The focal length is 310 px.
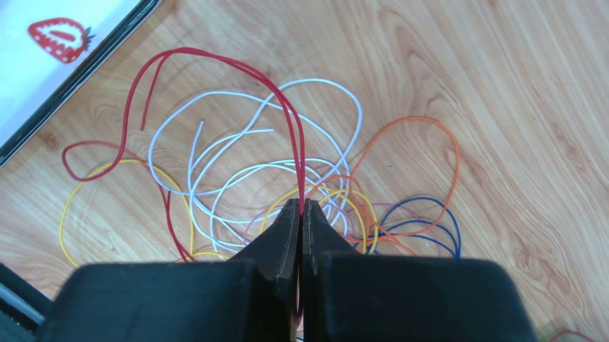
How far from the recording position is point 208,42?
0.733ft

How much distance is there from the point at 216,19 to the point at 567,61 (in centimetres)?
27.3

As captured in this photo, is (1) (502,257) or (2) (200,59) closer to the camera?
(2) (200,59)

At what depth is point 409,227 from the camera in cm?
27.3

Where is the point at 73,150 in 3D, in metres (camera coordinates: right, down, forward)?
(-0.179, -0.015, 0.240)

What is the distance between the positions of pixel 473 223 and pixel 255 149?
0.676 feet

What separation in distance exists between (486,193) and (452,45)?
0.428ft

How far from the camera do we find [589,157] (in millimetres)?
264

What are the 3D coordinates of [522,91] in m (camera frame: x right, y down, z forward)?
(0.179, -0.063, 0.245)

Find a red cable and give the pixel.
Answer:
(186,50)

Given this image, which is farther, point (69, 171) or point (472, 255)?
point (472, 255)

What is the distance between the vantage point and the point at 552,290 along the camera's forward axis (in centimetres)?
30.1

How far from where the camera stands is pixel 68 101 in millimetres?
230

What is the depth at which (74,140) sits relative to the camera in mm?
238

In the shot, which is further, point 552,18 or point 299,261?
point 552,18

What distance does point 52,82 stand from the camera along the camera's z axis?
0.221 metres

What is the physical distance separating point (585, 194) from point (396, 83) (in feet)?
0.674

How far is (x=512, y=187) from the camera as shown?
268mm
